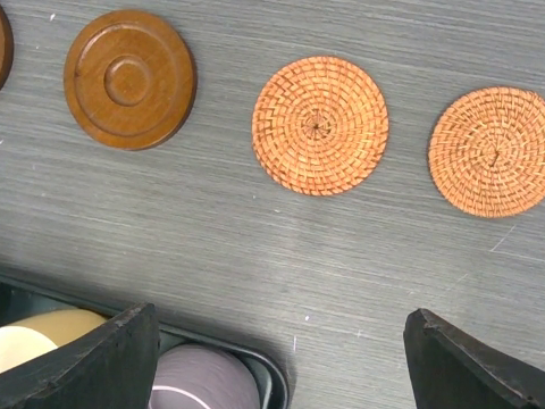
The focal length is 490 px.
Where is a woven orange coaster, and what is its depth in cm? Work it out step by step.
Position in the image: (321, 124)
Opposite edges: (320, 57), (320, 194)
Size in pixels = 194 - 57 = 137 px
Actual size ≈ 10.6 cm
Depth = focal length · actual size / size in pixels = 490 · 10.6 / 137 = 37.9 cm
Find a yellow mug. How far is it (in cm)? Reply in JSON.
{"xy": [24, 340], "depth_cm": 32.9}
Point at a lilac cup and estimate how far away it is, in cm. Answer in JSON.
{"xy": [204, 400], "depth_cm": 33.8}
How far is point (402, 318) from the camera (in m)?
0.400
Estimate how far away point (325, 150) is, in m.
0.387
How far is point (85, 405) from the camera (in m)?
0.096
